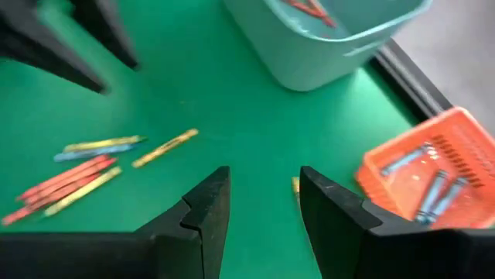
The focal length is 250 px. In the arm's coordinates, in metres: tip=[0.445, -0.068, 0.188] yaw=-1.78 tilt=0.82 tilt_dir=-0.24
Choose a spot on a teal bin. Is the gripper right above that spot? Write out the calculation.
Teal bin: pixel (312, 53)
Spot straight below the gripper: (250, 228)
Gap right in the picture ≈ 0.059 m
Gap up in the picture ≈ 0.159 m
Picture right, in the arm's axes = (cos(yaw), sin(yaw)) = (cos(-1.78), sin(-1.78)) = (-0.208, -0.978)
Picture up, in the arm's axes = (-sin(yaw), cos(yaw)) = (0.978, -0.208)
Move = gap right * picture right + gap up * picture up = 0.059 * (-0.208, -0.978) + 0.159 * (0.978, -0.208) = (0.143, -0.091) m
Goal = tip + move = (0.445, -0.068) + (0.143, -0.091) = (0.588, -0.159) m
Length of the move = sqrt(0.143^2 + (-0.091)^2) = 0.169 m
Lined up (within 0.02 m)? 0.169 >= 0.02, so no
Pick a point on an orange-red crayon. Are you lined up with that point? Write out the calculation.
Orange-red crayon: pixel (64, 175)
Spot straight below the gripper: (250, 228)
Gap right in the picture ≈ -0.207 m
Gap up in the picture ≈ 0.052 m
Picture right, in the arm's axes = (cos(yaw), sin(yaw)) = (cos(-1.78), sin(-1.78)) = (-0.208, -0.978)
Picture up, in the arm's axes = (-sin(yaw), cos(yaw)) = (0.978, -0.208)
Move = gap right * picture right + gap up * picture up = -0.207 * (-0.208, -0.978) + 0.052 * (0.978, -0.208) = (0.094, 0.192) m
Goal = tip + move = (0.445, -0.068) + (0.094, 0.192) = (0.539, 0.124) m
Length of the move = sqrt(0.094^2 + 0.192^2) = 0.214 m
Lined up (within 0.02 m)? 0.214 >= 0.02, so no
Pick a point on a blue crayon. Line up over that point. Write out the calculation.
Blue crayon: pixel (66, 156)
Spot straight below the gripper: (250, 228)
Gap right in the picture ≈ -0.213 m
Gap up in the picture ≈ 0.075 m
Picture right, in the arm's axes = (cos(yaw), sin(yaw)) = (cos(-1.78), sin(-1.78)) = (-0.208, -0.978)
Picture up, in the arm's axes = (-sin(yaw), cos(yaw)) = (0.978, -0.208)
Move = gap right * picture right + gap up * picture up = -0.213 * (-0.208, -0.978) + 0.075 * (0.978, -0.208) = (0.118, 0.193) m
Goal = tip + move = (0.445, -0.068) + (0.118, 0.193) = (0.563, 0.125) m
Length of the move = sqrt(0.118^2 + 0.193^2) = 0.226 m
Lined up to begin with (within 0.02 m)? 0.226 >= 0.02, so no
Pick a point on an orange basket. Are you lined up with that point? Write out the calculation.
Orange basket: pixel (459, 154)
Spot straight below the gripper: (250, 228)
Gap right in the picture ≈ 0.261 m
Gap up in the picture ≈ 0.085 m
Picture right, in the arm's axes = (cos(yaw), sin(yaw)) = (cos(-1.78), sin(-1.78)) = (-0.208, -0.978)
Picture up, in the arm's axes = (-sin(yaw), cos(yaw)) = (0.978, -0.208)
Move = gap right * picture right + gap up * picture up = 0.261 * (-0.208, -0.978) + 0.085 * (0.978, -0.208) = (0.029, -0.273) m
Goal = tip + move = (0.445, -0.068) + (0.029, -0.273) = (0.474, -0.341) m
Length of the move = sqrt(0.029^2 + (-0.273)^2) = 0.275 m
Lined up (within 0.02 m)? 0.275 >= 0.02, so no
